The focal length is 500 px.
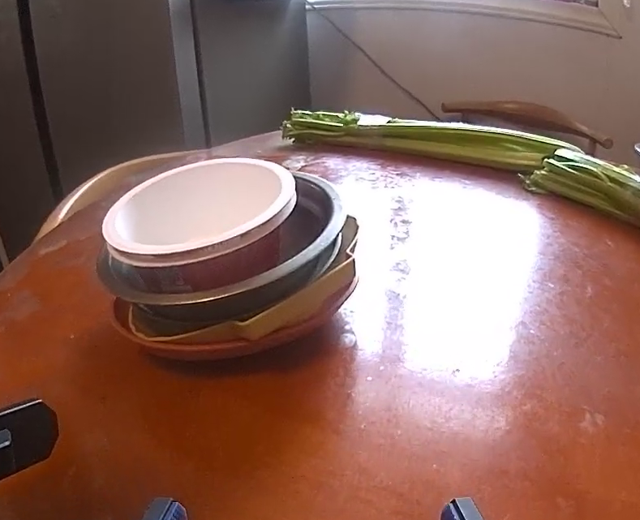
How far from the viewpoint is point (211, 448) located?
219mm

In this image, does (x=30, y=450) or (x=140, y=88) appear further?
(x=140, y=88)

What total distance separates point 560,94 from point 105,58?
1.171 meters

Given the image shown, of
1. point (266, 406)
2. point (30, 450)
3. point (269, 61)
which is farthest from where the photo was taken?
point (269, 61)

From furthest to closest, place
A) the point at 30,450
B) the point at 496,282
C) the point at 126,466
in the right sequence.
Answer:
the point at 496,282 → the point at 126,466 → the point at 30,450

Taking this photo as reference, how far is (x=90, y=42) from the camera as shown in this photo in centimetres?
99.1

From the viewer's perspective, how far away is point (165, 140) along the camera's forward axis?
103.6 centimetres

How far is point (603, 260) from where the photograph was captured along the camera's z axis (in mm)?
391

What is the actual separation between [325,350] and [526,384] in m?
0.116

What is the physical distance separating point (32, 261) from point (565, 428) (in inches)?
18.06

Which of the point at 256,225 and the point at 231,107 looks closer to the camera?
the point at 256,225

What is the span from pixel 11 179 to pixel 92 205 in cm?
103.8

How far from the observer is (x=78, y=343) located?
30.0cm

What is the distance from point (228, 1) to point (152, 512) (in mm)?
1180

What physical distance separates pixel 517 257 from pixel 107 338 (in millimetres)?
316

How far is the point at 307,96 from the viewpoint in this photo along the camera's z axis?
1.508 meters

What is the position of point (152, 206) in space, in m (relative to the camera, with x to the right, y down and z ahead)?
(-0.100, -0.036, 0.293)

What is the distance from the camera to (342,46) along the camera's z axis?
1.450 metres

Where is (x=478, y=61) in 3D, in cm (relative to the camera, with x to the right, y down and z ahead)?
(44.7, -59.6, 132.7)

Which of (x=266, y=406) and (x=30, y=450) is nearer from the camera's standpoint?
(x=30, y=450)

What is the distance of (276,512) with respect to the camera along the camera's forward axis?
18.6 centimetres

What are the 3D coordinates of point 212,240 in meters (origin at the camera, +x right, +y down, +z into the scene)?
(-0.050, -0.010, 0.230)

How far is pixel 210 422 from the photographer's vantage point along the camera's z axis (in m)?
0.235
